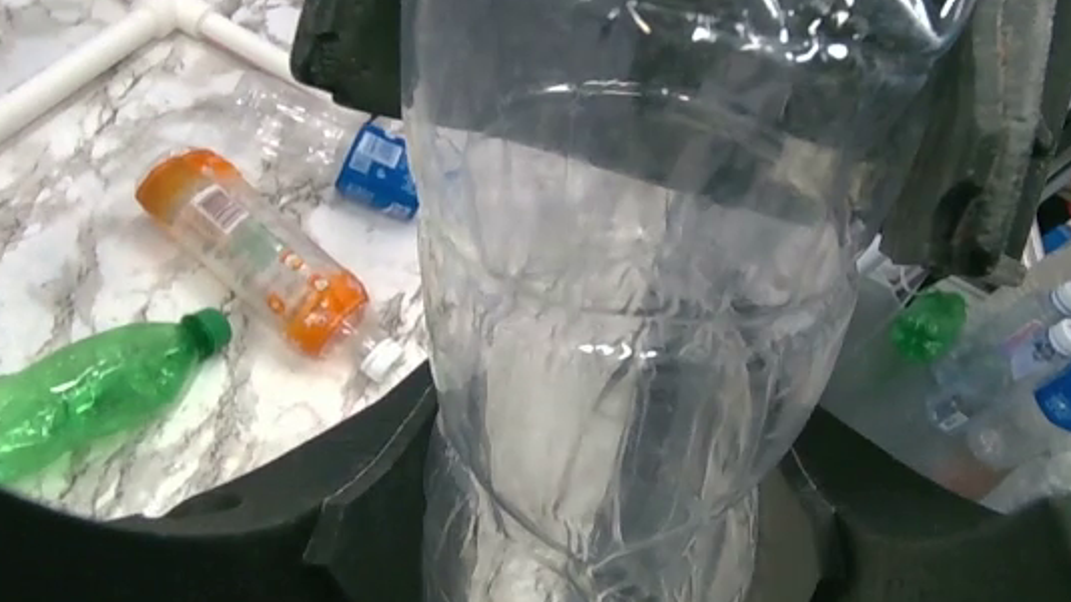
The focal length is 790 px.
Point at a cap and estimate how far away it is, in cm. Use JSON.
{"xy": [1069, 338], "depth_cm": 75.1}
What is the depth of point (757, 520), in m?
0.10
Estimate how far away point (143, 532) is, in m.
0.04
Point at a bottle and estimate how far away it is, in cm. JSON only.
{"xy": [103, 384], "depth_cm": 45.7}
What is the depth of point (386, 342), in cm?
61.3
